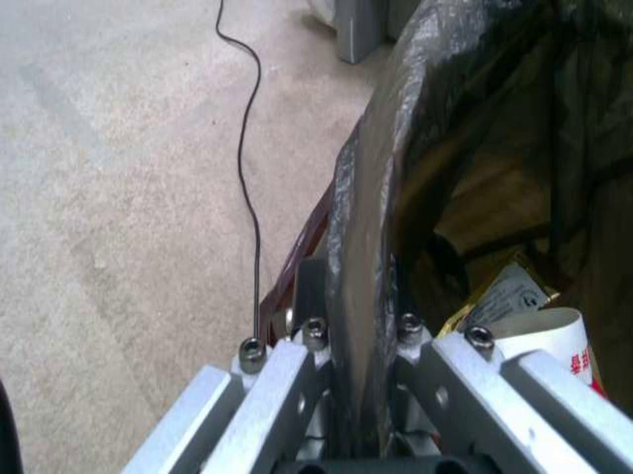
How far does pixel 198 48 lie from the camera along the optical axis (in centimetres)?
88.0

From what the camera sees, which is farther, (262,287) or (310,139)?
(310,139)

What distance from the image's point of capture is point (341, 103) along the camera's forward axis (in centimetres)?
72.3

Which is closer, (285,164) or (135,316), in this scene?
(135,316)

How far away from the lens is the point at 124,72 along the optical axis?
0.82 metres

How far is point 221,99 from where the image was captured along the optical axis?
740 millimetres

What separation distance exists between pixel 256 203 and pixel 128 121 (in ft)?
1.20

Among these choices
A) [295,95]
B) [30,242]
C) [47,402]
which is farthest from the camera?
[295,95]

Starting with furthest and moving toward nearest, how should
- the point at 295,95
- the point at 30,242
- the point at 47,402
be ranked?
1. the point at 295,95
2. the point at 30,242
3. the point at 47,402

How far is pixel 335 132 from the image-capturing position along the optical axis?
0.67m

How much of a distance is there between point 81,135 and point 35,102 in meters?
0.19

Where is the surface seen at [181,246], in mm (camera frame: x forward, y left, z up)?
(518, 215, -10)

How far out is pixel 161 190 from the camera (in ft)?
1.92

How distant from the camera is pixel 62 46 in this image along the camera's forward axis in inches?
35.62

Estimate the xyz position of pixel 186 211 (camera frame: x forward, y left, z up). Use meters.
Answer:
(0.559, 0.224, 0.034)

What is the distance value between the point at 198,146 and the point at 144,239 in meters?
0.19

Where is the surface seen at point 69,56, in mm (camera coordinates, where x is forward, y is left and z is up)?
(874, 669, 369)

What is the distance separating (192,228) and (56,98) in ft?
1.72

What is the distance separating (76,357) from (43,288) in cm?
12.5

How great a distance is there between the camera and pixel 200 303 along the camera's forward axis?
1.518ft

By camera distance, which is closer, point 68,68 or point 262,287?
point 262,287

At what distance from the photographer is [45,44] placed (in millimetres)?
917

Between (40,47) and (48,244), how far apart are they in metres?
0.65
